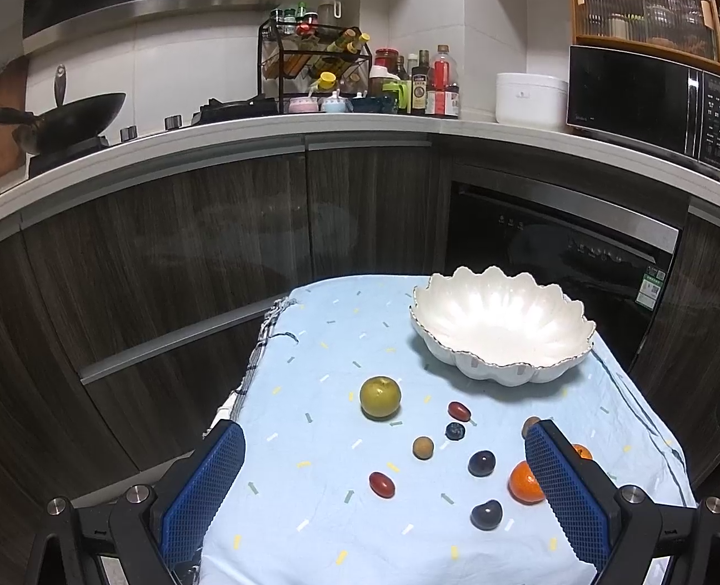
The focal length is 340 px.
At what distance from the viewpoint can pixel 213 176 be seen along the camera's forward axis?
56.6 centimetres

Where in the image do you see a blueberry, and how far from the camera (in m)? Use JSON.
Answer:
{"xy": [454, 431], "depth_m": 0.340}

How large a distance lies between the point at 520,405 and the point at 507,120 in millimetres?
881

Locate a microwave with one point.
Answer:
[650, 103]

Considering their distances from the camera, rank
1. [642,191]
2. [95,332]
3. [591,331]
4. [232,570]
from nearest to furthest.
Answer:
1. [232,570]
2. [591,331]
3. [642,191]
4. [95,332]

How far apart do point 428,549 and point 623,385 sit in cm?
37.7

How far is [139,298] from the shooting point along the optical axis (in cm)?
55.7

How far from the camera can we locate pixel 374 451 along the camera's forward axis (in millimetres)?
333

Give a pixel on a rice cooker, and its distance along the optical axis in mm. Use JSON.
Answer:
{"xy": [528, 98], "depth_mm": 787}

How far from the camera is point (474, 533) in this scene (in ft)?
0.774

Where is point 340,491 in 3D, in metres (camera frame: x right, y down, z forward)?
(-0.021, 0.190, 0.288)

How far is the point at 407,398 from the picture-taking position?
407mm

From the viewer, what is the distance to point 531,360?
44.8 centimetres

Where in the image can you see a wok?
(67, 114)

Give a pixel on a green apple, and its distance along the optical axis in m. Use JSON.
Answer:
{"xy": [381, 398], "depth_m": 0.362}

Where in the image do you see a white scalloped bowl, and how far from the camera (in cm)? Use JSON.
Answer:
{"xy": [500, 325], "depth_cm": 53.3}

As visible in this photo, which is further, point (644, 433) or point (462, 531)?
point (644, 433)

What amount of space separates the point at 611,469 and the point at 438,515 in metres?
0.210

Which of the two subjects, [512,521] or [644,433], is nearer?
[512,521]

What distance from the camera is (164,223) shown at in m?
0.543

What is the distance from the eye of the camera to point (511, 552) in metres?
0.211

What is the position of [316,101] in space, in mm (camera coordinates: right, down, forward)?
(-130, -551, 869)

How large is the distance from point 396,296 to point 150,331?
499mm
